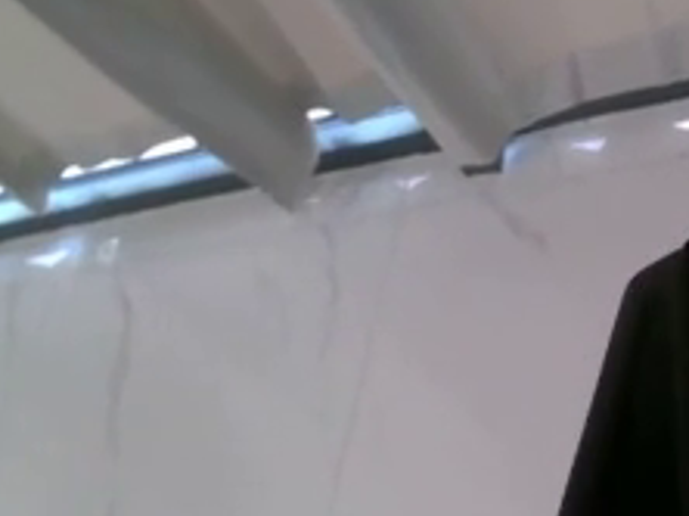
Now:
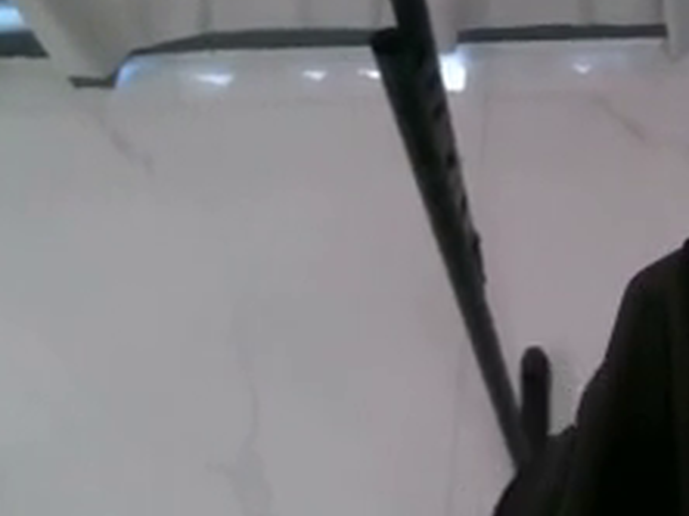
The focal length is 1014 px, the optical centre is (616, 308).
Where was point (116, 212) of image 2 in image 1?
[521, 295]
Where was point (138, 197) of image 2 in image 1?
[538, 277]
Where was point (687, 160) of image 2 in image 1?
out of view
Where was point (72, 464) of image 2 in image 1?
out of view
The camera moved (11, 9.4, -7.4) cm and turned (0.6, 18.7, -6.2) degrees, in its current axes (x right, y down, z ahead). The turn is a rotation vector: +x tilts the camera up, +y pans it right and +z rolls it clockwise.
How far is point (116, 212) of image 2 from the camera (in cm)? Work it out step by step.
Same point in image 1: (521, 295)
Lens distortion: small
With the camera's turn undone = (521, 295) rotated by (-0.6, -18.7, 6.2) degrees = (166, 275)
Parallax in y = 275 − 212 = 63 px
Pixels from centre = 275 − 308 = -33 px
Depth = (focal length × move down − pixels from centre × move ahead) / parallax = (1014 × 9.4 − (-33) × (-7.4)) / 63 = (9531.6 − 244.2) / 63 = 9287.4 / 63 = 147.4 cm
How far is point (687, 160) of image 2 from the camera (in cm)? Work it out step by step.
Same point in image 1: out of view, so can't triangulate
Depth ≈ 149.3 cm
